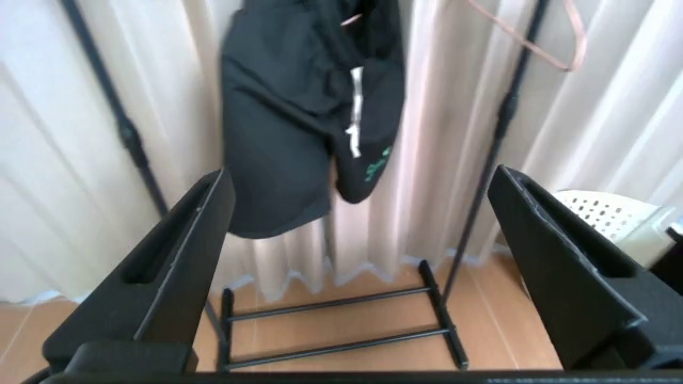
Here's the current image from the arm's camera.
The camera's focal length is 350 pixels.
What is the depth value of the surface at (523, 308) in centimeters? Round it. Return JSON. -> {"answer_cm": 128}
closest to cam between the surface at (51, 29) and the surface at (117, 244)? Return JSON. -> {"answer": "surface at (51, 29)"}
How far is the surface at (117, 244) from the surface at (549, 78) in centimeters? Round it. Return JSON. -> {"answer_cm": 139}
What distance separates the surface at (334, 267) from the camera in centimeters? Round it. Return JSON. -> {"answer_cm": 132}
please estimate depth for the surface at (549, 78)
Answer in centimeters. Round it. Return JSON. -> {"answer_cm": 91}
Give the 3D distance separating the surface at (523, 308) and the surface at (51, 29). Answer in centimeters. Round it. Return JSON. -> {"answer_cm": 158}
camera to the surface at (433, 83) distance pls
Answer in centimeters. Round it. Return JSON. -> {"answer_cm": 94}
